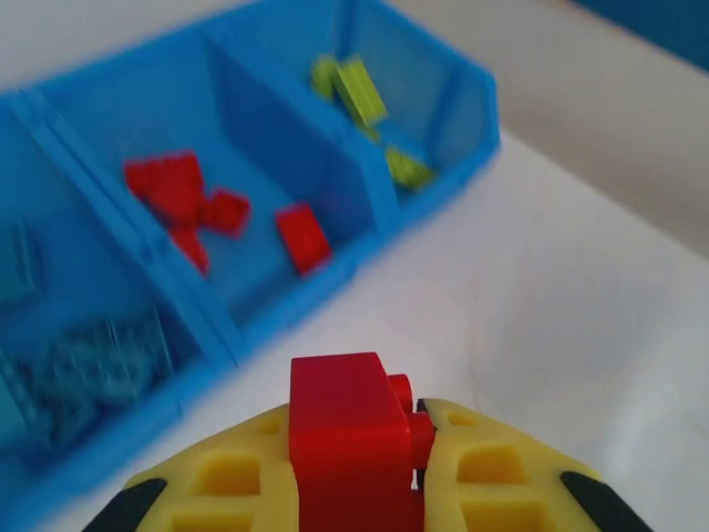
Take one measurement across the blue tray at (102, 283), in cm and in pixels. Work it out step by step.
Physical size ≈ 23.7 cm
Opposite edges: (64, 76), (271, 334)
Apparent size = √((271 - 64)² + (334 - 76)²) = 331 px
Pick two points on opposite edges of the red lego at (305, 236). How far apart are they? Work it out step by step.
Physical size ≈ 3.3 cm
Opposite edges: (286, 245), (322, 229)
Apparent size = √((322 - 286)² + (245 - 229)²) = 39 px
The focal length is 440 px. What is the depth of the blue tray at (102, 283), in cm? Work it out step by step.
Depth = focal length · physical size / apparent size = 440 · 23.7 / 331 = 31.5 cm
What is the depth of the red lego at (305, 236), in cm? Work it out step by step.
Depth = focal length · physical size / apparent size = 440 · 3.3 / 39 = 37.2 cm
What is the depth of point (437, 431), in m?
0.076
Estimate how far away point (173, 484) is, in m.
0.060
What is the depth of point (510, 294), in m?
0.397
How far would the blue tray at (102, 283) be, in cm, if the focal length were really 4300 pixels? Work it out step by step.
Depth = focal length · physical size / apparent size = 4300 · 23.7 / 331 = 307.9 cm
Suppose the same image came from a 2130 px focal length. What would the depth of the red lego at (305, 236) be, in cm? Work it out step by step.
Depth = focal length · physical size / apparent size = 2130 · 3.3 / 39 = 180.2 cm
